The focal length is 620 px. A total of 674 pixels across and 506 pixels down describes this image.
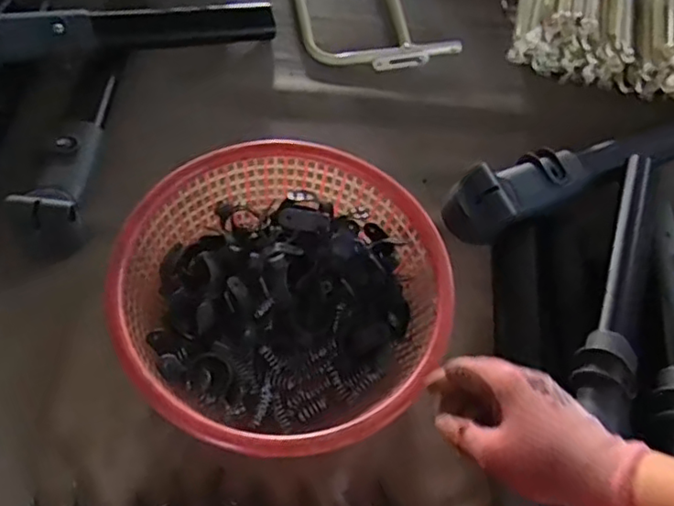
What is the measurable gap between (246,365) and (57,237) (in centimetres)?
23.2

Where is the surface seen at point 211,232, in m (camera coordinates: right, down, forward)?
(-0.132, -0.022, 0.647)

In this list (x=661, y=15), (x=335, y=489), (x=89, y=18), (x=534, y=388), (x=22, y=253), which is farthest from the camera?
(x=661, y=15)

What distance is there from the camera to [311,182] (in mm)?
659

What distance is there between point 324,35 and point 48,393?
582 mm

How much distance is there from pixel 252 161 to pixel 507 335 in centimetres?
31.2

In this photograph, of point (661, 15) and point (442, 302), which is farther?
point (661, 15)

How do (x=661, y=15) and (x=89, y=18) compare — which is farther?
(x=661, y=15)

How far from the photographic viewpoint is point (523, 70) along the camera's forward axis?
2.755 ft

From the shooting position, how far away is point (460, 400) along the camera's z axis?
47.4 cm

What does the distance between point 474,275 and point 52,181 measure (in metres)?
0.458

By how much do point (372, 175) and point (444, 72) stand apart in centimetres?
28.3

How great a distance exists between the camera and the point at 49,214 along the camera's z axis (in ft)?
1.997

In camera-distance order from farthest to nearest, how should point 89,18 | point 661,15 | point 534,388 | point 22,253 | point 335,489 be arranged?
point 661,15 → point 89,18 → point 22,253 → point 335,489 → point 534,388

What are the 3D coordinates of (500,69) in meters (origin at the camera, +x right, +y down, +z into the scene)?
(0.217, -0.244, 0.847)

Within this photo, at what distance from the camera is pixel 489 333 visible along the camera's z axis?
2.098 feet

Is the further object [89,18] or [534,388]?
[89,18]

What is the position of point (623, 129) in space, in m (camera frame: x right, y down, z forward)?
(0.358, -0.155, 0.808)

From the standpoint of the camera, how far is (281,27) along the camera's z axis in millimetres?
848

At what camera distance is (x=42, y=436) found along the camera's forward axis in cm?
56.2

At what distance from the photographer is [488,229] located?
631 mm

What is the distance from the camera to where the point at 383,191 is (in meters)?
0.622

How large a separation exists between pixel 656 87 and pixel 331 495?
632 millimetres
